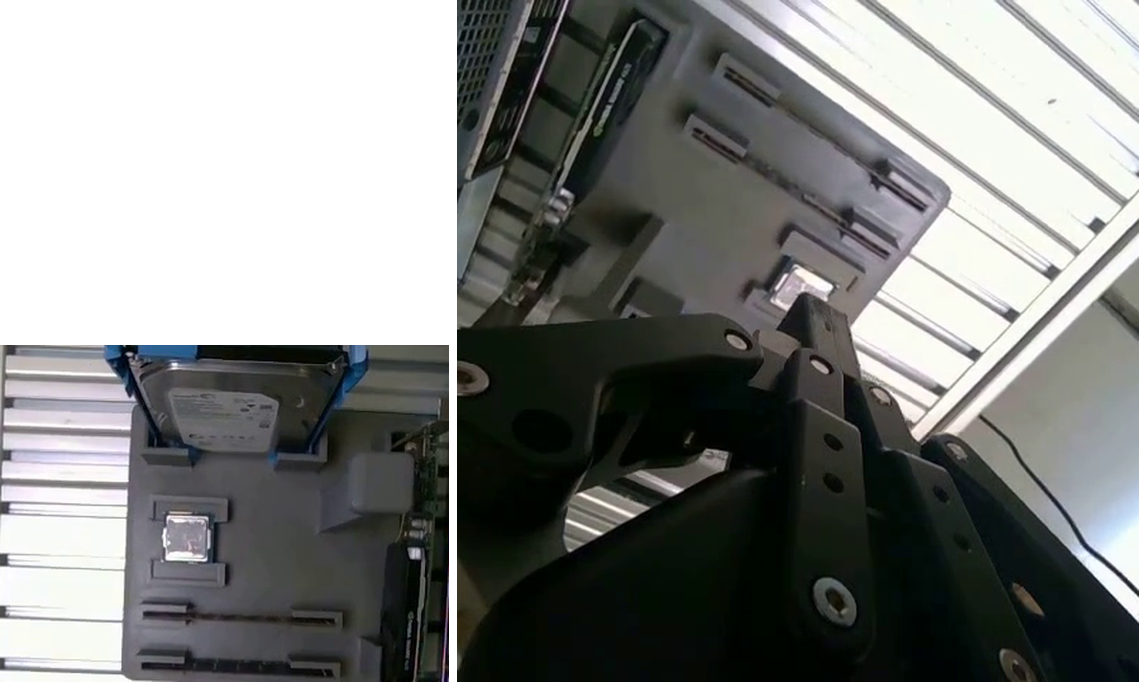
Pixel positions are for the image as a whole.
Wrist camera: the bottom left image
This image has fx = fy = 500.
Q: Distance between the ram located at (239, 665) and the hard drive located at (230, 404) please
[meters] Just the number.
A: 0.19
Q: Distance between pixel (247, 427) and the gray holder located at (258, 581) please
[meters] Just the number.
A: 0.11
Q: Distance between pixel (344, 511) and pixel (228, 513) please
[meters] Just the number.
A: 0.11
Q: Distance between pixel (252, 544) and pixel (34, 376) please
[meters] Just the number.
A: 0.21
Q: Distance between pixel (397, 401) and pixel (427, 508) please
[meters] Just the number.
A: 0.12
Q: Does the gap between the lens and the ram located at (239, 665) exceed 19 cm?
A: yes
